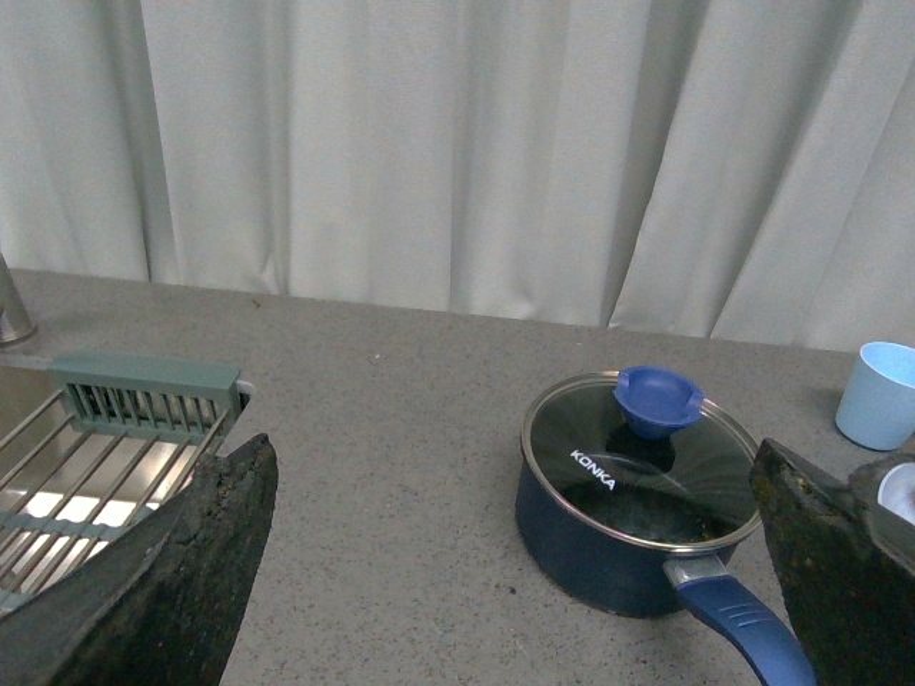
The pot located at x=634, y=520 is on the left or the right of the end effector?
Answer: right
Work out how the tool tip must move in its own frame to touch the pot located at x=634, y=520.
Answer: right 9.7 cm, down 19.4 cm, forward 16.8 cm
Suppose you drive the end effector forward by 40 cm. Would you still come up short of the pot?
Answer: no
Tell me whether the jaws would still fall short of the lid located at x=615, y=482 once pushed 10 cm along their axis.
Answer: yes
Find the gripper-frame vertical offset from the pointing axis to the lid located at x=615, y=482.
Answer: down 19.0 cm
